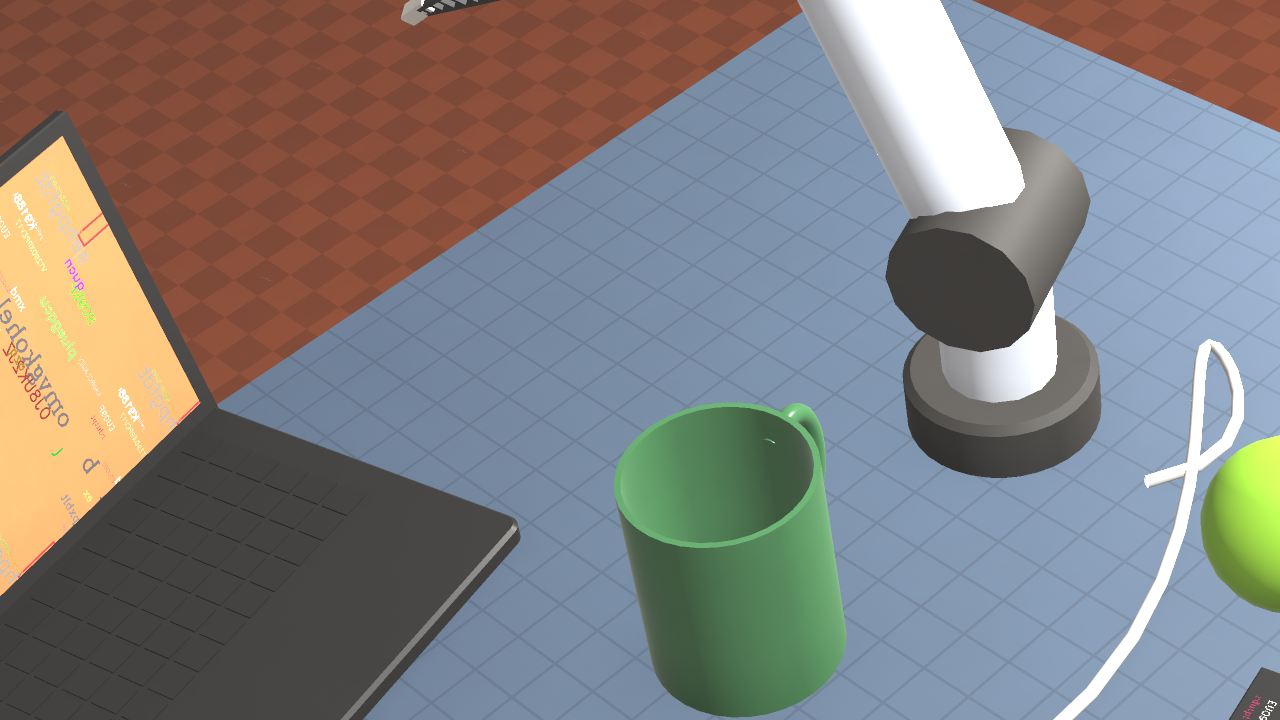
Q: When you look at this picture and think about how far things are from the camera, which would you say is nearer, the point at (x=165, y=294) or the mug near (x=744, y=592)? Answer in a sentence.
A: Comparing how far the point at (x=165, y=294) and the mug near (x=744, y=592) are from the camera, the nearer is the mug near (x=744, y=592).
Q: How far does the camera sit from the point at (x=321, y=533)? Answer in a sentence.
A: The point at (x=321, y=533) sits 130 cm from the camera.
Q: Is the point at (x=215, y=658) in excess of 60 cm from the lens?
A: yes
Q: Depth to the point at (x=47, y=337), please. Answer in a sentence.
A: From where the picture was taken, the point at (x=47, y=337) is about 130 cm away.
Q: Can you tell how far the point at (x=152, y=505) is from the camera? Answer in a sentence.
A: The camera sees the point at (x=152, y=505) at a depth of 134 cm.
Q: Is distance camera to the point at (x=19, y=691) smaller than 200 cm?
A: yes
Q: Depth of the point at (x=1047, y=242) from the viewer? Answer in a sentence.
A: Measured from the camera, the point at (x=1047, y=242) is 120 cm away.
